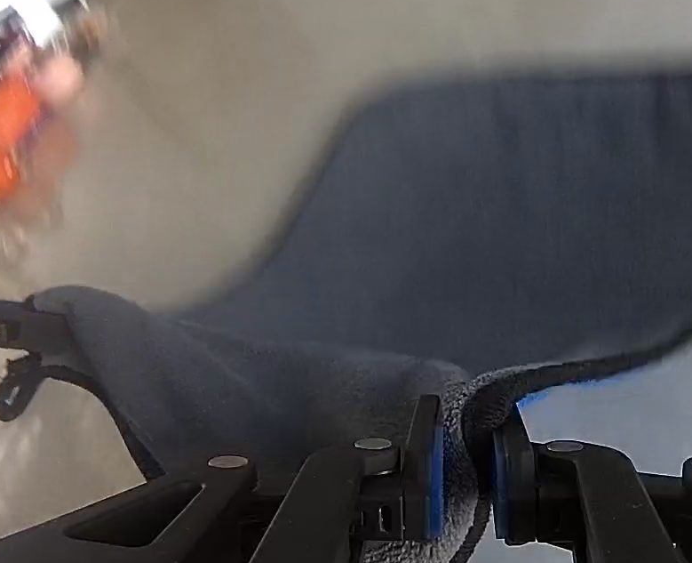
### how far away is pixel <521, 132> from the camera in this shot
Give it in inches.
about 14.5 inches

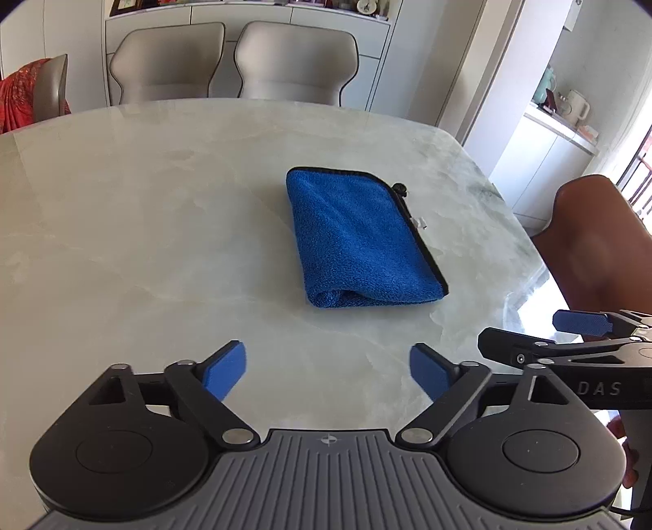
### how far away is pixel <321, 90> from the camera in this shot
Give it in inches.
about 40.1 inches

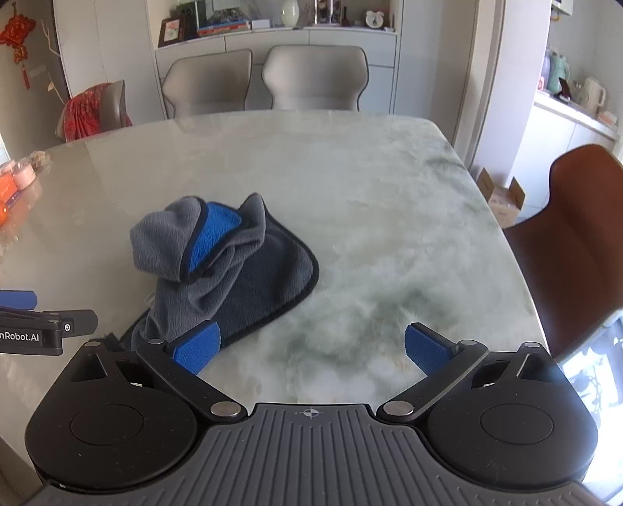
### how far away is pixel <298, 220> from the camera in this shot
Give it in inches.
about 15.7 inches

